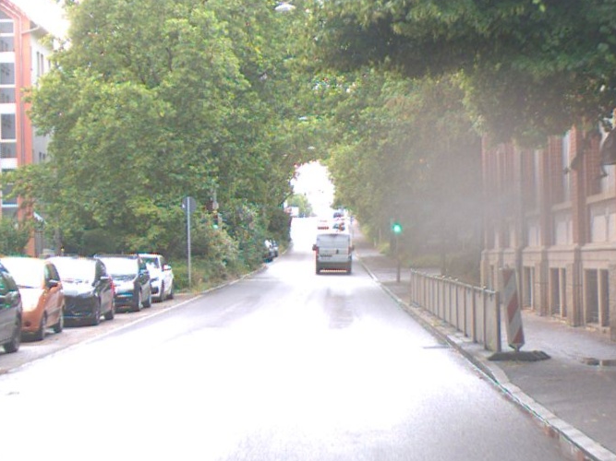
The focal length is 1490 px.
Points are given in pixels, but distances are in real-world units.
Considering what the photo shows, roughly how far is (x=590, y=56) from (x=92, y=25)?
4149 centimetres

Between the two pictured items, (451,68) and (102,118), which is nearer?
(451,68)

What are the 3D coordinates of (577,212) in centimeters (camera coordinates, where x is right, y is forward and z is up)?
(508, 2791, 32)

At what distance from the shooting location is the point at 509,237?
4008 cm

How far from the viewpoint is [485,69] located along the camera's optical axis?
68.4 feet

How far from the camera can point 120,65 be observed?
60182 millimetres

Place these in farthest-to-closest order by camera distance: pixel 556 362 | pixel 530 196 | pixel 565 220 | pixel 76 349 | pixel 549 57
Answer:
pixel 530 196
pixel 565 220
pixel 76 349
pixel 556 362
pixel 549 57

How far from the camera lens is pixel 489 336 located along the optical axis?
23.0 m

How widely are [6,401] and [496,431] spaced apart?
5.74 metres

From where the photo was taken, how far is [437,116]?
1984 inches

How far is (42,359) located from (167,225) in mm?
29736

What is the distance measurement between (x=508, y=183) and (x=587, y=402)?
2483cm

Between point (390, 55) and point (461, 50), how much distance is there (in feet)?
3.59

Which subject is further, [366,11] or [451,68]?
[451,68]

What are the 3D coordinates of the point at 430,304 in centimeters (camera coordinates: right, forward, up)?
(304, 3682, -176)

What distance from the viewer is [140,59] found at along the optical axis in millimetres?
54907

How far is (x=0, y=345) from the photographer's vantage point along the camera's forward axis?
2443 cm

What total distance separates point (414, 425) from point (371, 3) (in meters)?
6.44

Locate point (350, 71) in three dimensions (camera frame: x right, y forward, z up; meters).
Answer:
(0.58, 20.17, 2.05)

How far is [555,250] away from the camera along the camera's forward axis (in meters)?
31.1

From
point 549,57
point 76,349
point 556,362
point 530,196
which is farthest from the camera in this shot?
point 530,196

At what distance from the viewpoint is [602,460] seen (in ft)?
37.7

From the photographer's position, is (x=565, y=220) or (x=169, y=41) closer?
(x=565, y=220)
